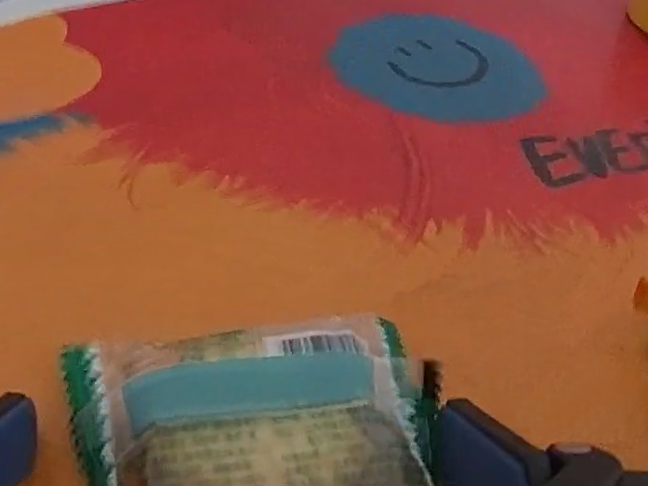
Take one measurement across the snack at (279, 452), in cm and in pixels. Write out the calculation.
True size ≈ 7.6 cm
Edges: (83, 473), (431, 436)
Size in pixels = √((431 - 83)² + (473 - 436)²) = 350 px
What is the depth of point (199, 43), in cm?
28.8
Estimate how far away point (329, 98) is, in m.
0.258
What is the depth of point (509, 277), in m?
0.195
